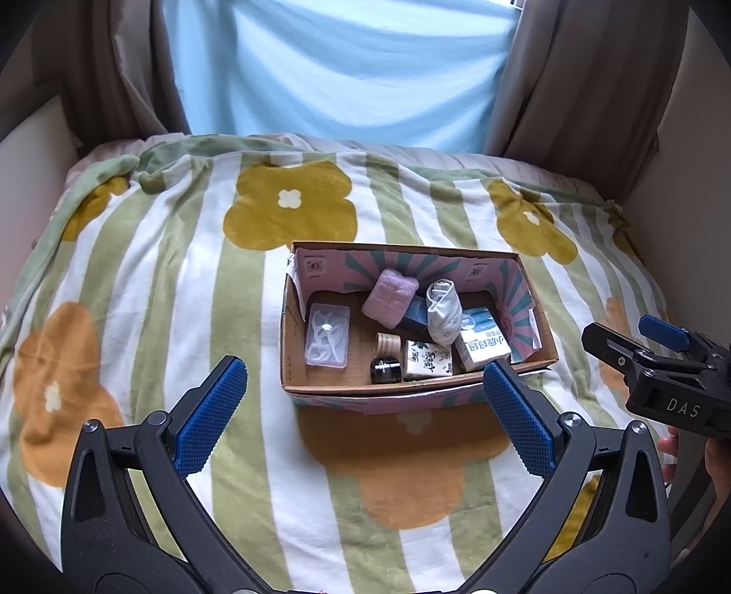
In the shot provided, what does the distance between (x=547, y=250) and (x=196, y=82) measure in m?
1.143

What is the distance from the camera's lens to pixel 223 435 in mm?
277

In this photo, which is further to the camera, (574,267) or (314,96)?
(314,96)

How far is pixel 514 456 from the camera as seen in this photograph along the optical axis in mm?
288

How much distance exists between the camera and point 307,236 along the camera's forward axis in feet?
1.496

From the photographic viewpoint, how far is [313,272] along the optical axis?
1.145 feet

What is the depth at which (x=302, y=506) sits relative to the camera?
240mm

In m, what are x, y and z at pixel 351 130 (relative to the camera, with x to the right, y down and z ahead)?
(-0.051, -0.505, 0.844)

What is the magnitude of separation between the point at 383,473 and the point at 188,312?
33.1 centimetres

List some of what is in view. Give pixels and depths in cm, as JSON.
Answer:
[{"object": "striped blanket", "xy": [137, 293], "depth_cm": 31.5}]

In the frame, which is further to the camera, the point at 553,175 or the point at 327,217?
the point at 553,175

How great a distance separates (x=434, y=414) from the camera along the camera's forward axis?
0.323 m

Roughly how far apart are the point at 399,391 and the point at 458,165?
2.242 ft

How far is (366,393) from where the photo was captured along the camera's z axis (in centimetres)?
25.1

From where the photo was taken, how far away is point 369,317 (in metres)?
0.382

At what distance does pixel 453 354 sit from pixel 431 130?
816 millimetres

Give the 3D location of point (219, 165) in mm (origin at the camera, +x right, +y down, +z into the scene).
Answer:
(-325, -259, 523)

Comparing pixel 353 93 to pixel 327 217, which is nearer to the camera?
pixel 327 217
